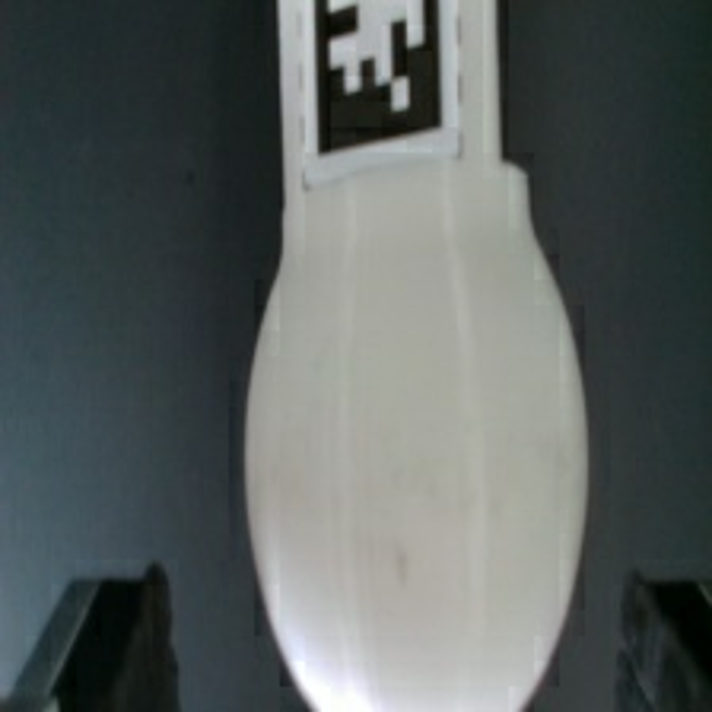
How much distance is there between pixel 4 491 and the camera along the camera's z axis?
12.1 cm

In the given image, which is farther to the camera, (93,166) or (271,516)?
(93,166)

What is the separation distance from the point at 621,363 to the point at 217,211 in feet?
0.335

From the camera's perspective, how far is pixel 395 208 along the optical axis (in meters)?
0.074

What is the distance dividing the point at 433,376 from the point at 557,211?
0.228 ft

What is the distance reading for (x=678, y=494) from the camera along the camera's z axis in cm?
13.0

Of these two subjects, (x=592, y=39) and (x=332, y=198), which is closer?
(x=332, y=198)

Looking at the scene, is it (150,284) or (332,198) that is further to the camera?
(150,284)

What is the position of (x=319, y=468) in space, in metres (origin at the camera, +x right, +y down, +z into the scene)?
(-0.006, 0.010, 0.072)

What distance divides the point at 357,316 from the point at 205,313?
61mm

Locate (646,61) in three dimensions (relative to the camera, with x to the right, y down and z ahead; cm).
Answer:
(6.9, -3.9, 12.2)

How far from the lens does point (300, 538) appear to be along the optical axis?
74 millimetres

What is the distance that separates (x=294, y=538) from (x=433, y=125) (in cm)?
4.0

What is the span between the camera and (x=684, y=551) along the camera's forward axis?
0.131 m

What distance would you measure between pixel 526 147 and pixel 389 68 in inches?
2.29

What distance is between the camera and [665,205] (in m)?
0.125

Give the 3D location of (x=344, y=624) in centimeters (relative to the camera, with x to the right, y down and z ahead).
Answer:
(-0.2, 2.3, 7.3)

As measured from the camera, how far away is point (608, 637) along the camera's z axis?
0.132m

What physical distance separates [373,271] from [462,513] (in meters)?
0.023

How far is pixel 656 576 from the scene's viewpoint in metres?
0.131

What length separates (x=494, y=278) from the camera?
0.072 metres
